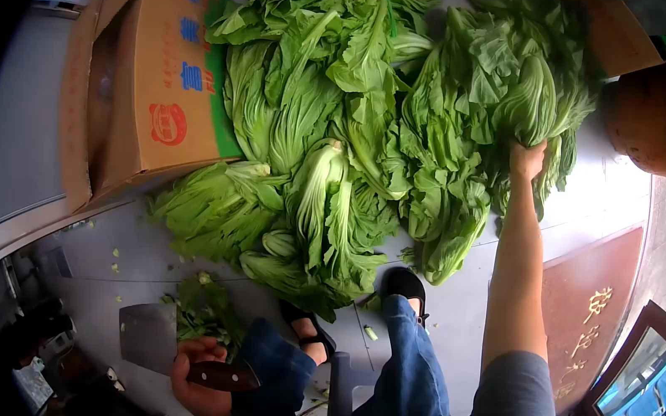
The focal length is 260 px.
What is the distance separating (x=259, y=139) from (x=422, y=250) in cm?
42.5

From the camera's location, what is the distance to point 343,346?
0.685 metres

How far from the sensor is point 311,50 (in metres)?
0.363

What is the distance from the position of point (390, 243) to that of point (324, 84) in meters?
0.367

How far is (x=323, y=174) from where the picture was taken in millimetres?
433

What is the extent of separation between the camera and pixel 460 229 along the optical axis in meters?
0.415

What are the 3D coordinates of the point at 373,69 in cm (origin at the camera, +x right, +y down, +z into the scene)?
(6.3, -23.5, 38.7)

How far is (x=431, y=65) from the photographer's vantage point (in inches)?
15.70

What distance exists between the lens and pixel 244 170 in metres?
0.468

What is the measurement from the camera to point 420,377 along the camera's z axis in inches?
11.64

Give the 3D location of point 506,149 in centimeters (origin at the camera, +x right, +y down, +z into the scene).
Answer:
(35.4, -12.3, 43.1)

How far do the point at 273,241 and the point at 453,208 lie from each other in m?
0.380

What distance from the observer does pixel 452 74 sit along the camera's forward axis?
38.8cm

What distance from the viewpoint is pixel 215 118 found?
436 millimetres

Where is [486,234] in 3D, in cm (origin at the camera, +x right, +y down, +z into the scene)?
(35.9, 6.4, 52.5)
